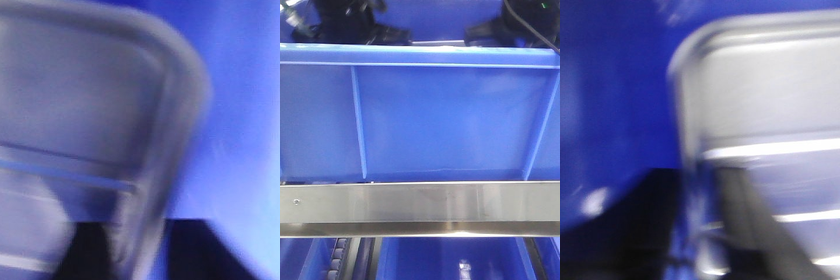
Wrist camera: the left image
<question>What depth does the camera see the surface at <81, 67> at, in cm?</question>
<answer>roughly 11.4 cm</answer>
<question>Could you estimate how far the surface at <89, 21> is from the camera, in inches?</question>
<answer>roughly 4.4 in</answer>
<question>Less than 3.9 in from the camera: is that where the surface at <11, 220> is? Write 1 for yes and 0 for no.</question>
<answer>0</answer>
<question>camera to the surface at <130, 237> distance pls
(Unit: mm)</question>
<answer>roughly 123 mm</answer>
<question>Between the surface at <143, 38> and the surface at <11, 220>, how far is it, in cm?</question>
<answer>roughly 6.6 cm</answer>
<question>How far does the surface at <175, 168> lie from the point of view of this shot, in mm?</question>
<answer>roughly 123 mm</answer>
